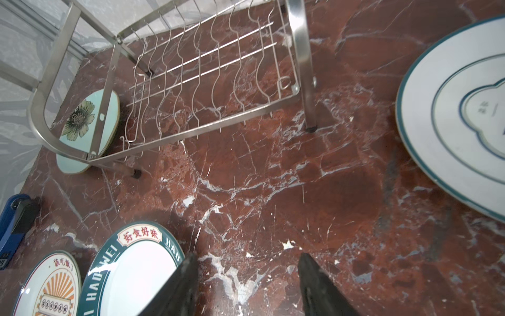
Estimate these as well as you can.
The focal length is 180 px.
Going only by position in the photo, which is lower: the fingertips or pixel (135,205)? The fingertips.
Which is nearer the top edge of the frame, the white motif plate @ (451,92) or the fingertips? The white motif plate @ (451,92).
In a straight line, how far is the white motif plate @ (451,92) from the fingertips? 27.1 centimetres.
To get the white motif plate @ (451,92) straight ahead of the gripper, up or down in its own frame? Up.
